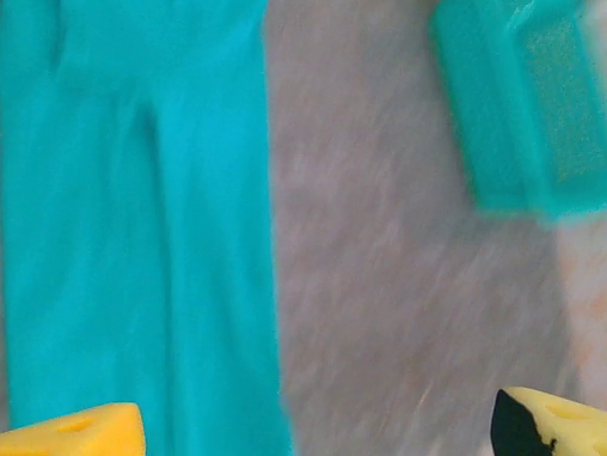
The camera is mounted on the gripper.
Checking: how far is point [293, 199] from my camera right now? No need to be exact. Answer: Point [293, 199] sits about 0.45 meters away.
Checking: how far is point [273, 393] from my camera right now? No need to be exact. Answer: Point [273, 393] sits about 0.40 meters away.
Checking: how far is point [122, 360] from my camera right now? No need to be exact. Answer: Point [122, 360] sits about 0.34 meters away.
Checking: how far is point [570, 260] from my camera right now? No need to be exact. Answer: Point [570, 260] sits about 0.75 meters away.
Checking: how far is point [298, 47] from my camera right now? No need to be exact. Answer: Point [298, 47] sits about 0.49 meters away.
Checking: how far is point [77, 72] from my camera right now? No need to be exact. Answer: Point [77, 72] sits about 0.36 meters away.
